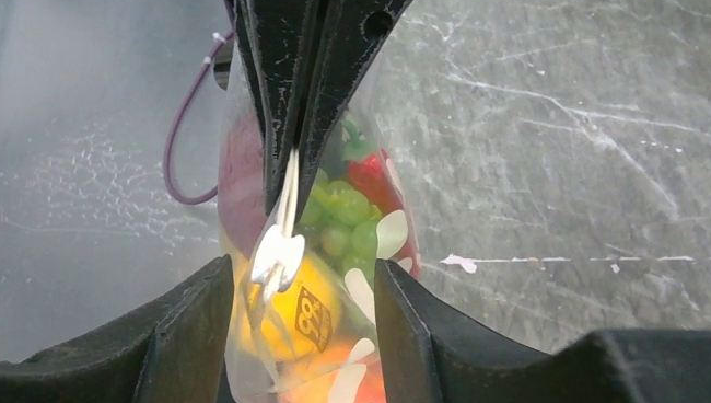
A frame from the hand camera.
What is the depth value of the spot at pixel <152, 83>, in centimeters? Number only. 56.8
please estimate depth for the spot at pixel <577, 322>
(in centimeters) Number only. 43.0
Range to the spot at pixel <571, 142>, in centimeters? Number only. 47.6
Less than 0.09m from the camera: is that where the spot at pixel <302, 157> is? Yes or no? No
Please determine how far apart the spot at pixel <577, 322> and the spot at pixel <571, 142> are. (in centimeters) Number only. 17.1
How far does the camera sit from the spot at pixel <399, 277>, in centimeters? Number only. 12.1
